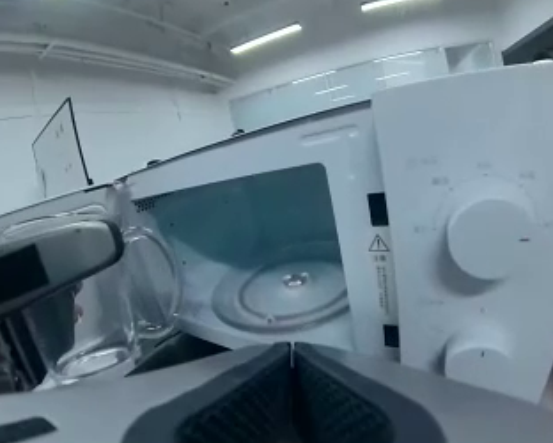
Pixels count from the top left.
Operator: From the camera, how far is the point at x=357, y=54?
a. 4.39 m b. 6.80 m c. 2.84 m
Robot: a.
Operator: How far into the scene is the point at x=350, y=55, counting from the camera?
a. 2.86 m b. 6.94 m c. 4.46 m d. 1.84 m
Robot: c.
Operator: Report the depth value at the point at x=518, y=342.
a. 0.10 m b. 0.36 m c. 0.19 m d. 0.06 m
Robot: a.
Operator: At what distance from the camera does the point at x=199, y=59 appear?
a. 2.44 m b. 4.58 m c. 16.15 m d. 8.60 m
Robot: b.
